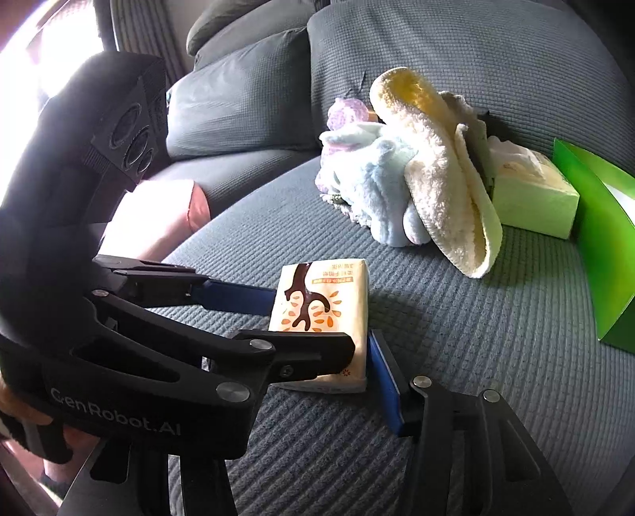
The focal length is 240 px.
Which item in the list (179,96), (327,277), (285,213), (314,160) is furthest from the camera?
(179,96)

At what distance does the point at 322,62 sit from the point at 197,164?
0.41 m

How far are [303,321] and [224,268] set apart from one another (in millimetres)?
125

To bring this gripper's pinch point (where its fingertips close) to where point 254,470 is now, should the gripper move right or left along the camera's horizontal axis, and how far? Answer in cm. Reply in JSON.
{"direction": "left", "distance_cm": 3.0}

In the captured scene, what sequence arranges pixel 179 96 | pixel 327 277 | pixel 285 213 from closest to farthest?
1. pixel 327 277
2. pixel 285 213
3. pixel 179 96

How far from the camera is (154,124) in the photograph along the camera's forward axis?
0.237 feet

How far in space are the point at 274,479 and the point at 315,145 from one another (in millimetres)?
536

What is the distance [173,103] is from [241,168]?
59.1 centimetres

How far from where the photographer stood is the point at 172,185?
0.43 m

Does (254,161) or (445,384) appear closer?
(445,384)

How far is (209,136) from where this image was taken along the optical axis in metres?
0.55

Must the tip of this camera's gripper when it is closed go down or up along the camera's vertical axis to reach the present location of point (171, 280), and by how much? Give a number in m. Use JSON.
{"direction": "up", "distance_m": 0.032}

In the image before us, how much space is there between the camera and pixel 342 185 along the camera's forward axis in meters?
0.16

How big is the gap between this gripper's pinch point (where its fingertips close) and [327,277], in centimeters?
3.3

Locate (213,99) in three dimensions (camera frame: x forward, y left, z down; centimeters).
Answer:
(49.6, 27.0, -45.6)

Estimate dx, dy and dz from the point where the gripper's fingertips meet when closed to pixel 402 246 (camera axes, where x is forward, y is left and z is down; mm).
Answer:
(40, -62, -54)

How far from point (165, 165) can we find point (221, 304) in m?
0.89

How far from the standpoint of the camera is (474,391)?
0.09 metres

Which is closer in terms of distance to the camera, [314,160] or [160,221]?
[160,221]

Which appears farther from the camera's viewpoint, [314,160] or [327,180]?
[314,160]

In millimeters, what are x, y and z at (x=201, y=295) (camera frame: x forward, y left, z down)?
(114, 57, 12)

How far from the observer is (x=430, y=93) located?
0.428ft

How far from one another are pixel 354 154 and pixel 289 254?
98mm

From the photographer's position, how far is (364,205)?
15.2cm

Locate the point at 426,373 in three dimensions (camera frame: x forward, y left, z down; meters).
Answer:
(0.107, -0.056, 0.052)

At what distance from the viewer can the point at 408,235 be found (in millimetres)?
145

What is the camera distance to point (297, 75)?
0.39 metres
